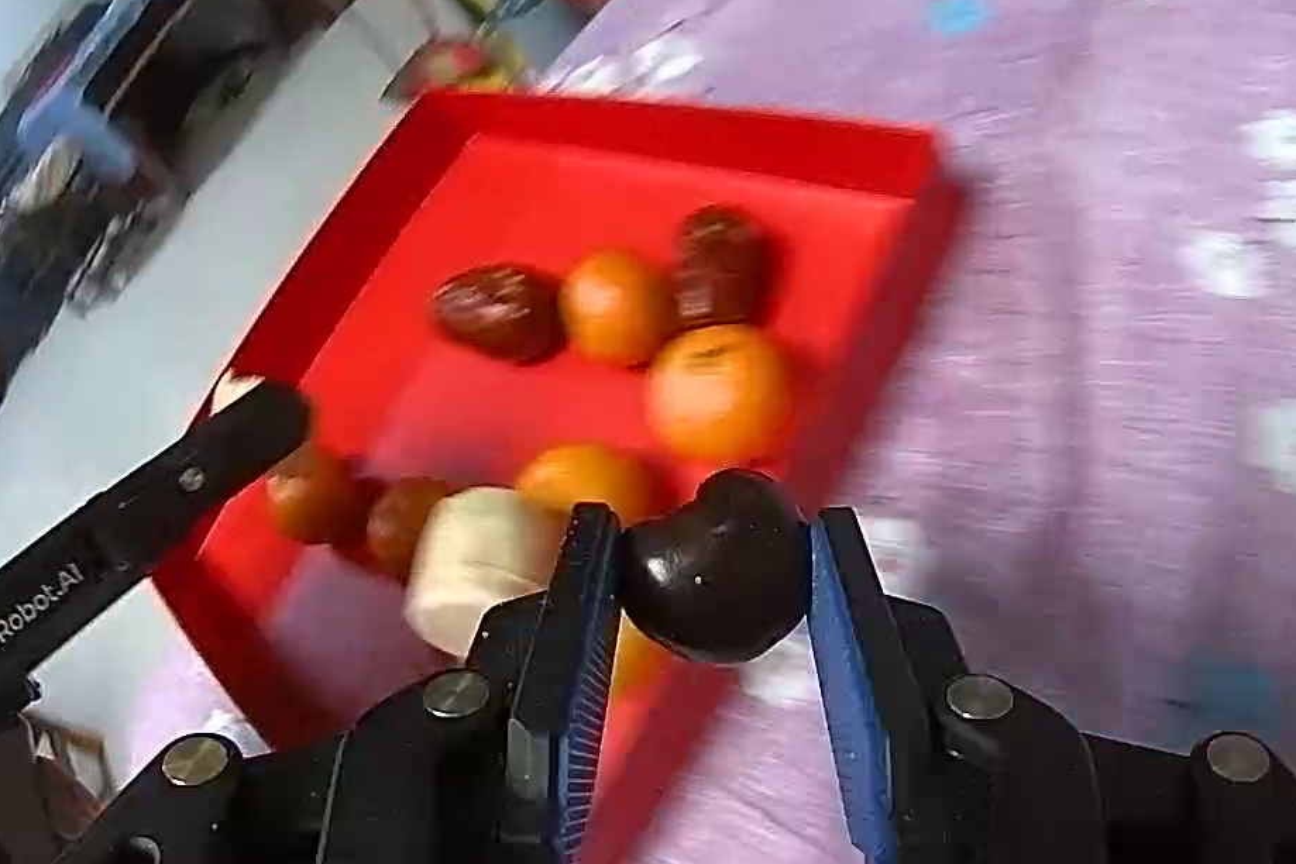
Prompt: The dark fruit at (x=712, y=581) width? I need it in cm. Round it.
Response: 3

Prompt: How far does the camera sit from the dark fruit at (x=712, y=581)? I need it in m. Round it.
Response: 0.11

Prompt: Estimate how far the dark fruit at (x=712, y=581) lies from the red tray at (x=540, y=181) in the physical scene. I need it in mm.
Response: 249

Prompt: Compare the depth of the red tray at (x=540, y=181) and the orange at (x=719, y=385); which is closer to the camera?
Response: orange

